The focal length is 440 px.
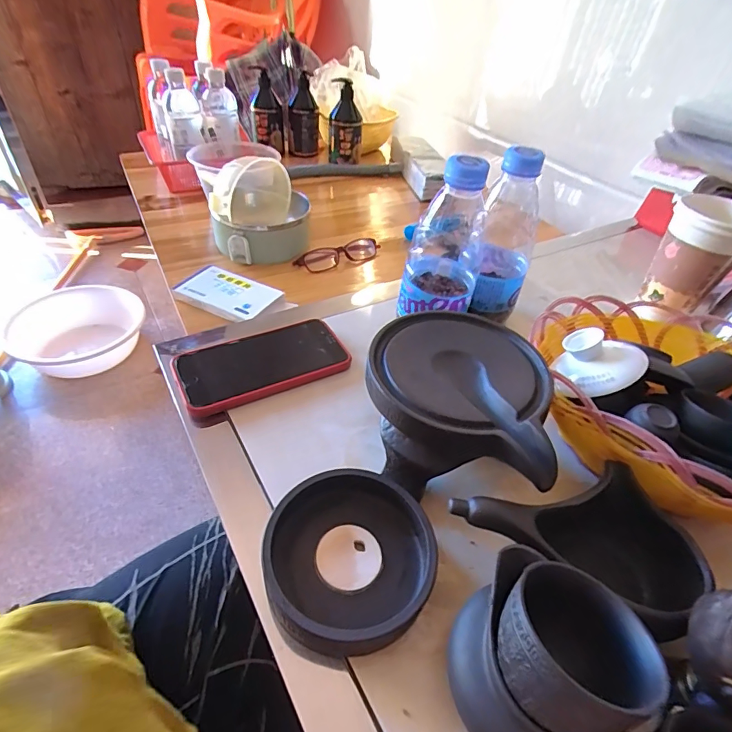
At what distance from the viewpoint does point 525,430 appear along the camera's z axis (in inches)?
9.68

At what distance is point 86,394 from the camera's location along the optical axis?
1.170m

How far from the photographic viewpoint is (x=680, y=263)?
0.430 m

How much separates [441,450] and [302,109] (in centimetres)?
90.1

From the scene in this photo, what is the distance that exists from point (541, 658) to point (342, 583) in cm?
11.4

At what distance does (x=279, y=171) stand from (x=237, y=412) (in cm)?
51.4

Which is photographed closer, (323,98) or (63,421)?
(323,98)

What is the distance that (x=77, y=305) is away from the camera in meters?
1.349

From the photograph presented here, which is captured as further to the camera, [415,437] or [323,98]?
[323,98]

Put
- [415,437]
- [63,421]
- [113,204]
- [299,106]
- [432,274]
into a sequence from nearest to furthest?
1. [415,437]
2. [432,274]
3. [299,106]
4. [63,421]
5. [113,204]

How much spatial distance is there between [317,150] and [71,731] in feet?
3.634

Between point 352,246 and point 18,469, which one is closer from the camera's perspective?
point 352,246

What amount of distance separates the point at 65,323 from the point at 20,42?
152.3 centimetres

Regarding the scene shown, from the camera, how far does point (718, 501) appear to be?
0.241 metres

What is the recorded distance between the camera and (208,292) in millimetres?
554

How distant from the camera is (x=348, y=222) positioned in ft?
2.674

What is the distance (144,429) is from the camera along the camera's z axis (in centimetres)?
107.3

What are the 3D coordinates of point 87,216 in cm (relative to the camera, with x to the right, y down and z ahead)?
(-133.1, -71.4, 208.0)

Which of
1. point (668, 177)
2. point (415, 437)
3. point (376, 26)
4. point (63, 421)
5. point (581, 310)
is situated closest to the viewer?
point (415, 437)

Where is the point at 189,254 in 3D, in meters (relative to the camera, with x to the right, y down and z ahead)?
(-0.264, -0.168, 0.651)

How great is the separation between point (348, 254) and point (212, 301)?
0.754 ft

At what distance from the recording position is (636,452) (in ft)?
0.875

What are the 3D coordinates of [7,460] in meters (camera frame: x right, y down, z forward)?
(-0.828, 0.218, 1.005)
